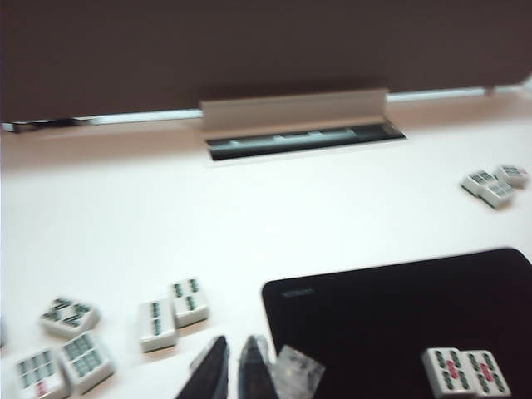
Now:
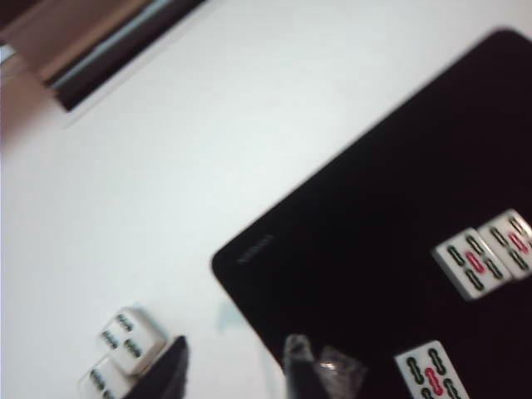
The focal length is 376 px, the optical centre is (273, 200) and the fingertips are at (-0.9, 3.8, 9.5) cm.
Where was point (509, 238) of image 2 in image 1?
[480, 366]
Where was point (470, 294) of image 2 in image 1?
[442, 388]
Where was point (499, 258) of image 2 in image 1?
[470, 376]
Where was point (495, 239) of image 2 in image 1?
[470, 362]
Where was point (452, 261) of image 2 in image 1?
[436, 361]
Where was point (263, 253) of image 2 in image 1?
[302, 297]
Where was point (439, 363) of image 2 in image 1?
out of view
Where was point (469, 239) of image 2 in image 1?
[452, 353]
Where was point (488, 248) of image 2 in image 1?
[464, 365]
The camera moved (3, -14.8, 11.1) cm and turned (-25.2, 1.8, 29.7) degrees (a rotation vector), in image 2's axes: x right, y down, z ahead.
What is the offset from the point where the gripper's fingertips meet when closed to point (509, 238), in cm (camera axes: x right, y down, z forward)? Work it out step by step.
Same point in image 1: (480, 366)
Lens distortion: small
Without the rotation = (480, 366) rotated by (25.2, -1.8, -29.7) degrees = (471, 84)
Shift in y = 84 - 238 = -154 px
Pixels from centre = 84 - 200 = -116 px
Depth = (focal length · move down - pixels from centre · move ahead) / shift = (376 · (-14.8) - (-116) · 11.1) / (-154) = (-5564.8 - (-1287.6)) / (-154) = -4277.2 / (-154) = 27.8 cm
Right of the camera ≈ 17.3 cm
Down from the camera ≈ 2.8 cm
Offset = (right, down, depth) - fingertips = (17.3, 2.8, 27.8) - (-0.9, 3.8, 9.5) = (18.2, -1.0, 18.3) cm
If I closed now, would that point be between the fingertips? no
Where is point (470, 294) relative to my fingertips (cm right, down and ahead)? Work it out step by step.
Same point in image 1: (442, 388)
Lens distortion: small
Without the rotation = (442, 388) rotated by (25.2, -1.8, -29.7) degrees = (444, 120)
Shift in y = 120 - 294 = -174 px
Pixels from centre = 120 - 200 = -80 px
Depth = (focal length · move down - pixels from centre · move ahead) / shift = (376 · (-14.8) - (-80) · 11.1) / (-174) = (-5564.8 - (-888)) / (-174) = -4676.8 / (-174) = 26.9 cm
Right of the camera = (x - centre x) · depth / focal length = (470 - 273) · 26.9 / 376 = 14.1 cm
Down from the camera = (y - centre y) · depth / focal length = (294 - 200) · 26.9 / 376 = 6.7 cm
Offset = (right, down, depth) - fingertips = (14.1, 6.7, 26.9) - (-0.9, 3.8, 9.5) = (15.0, 2.9, 17.4) cm
If I closed now, would that point be between the fingertips? no
